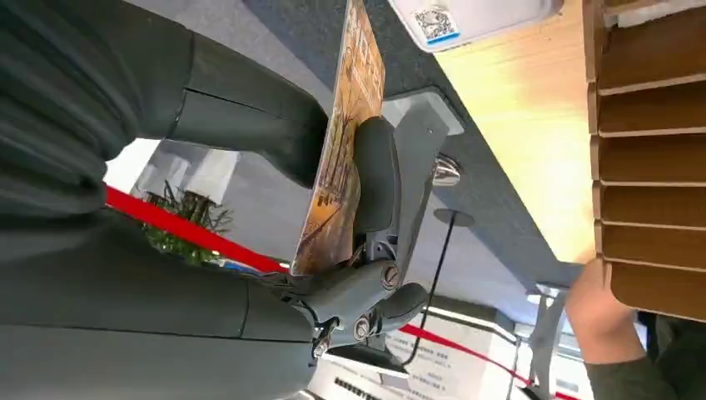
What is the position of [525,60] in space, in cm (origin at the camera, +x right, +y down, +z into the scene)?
(12.0, -9.9, 24.9)

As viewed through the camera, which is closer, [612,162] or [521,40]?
[612,162]

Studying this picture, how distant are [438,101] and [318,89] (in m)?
0.58

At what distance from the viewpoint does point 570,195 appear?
38.4 centimetres

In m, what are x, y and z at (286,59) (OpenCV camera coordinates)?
(-0.291, -0.620, 1.560)

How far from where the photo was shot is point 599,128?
16.2 centimetres

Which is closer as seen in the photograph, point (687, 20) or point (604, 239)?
point (687, 20)

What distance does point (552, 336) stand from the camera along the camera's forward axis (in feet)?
9.76

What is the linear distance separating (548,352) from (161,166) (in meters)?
3.89

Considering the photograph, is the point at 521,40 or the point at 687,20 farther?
the point at 521,40

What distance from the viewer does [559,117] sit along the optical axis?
0.941ft

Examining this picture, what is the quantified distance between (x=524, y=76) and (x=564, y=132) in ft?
0.24

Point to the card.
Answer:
(341, 150)

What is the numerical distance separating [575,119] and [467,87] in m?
0.09

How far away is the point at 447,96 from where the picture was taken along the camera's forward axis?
142.7 cm

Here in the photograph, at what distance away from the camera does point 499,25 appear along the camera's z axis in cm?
19.7

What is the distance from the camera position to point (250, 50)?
5.183 ft

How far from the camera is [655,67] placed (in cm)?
14.2
